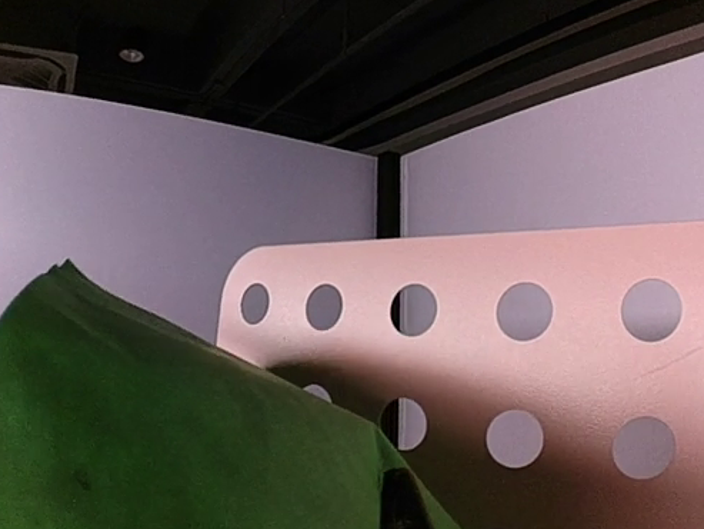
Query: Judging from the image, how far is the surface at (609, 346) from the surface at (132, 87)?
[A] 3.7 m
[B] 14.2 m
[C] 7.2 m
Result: [A]
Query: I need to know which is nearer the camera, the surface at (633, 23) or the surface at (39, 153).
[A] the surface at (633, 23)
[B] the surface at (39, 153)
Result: [B]
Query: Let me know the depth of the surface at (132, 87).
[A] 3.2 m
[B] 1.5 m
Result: [A]
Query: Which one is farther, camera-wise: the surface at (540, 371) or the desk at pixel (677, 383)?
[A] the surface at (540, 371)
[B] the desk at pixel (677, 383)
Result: [A]
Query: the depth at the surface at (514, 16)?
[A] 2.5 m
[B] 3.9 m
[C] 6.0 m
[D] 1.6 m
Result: [A]
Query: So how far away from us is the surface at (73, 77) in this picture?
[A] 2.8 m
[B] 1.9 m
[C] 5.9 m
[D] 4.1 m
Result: [A]
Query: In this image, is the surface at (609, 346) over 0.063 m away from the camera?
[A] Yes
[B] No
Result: [A]
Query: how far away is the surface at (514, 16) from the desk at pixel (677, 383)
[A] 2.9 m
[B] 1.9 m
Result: [A]
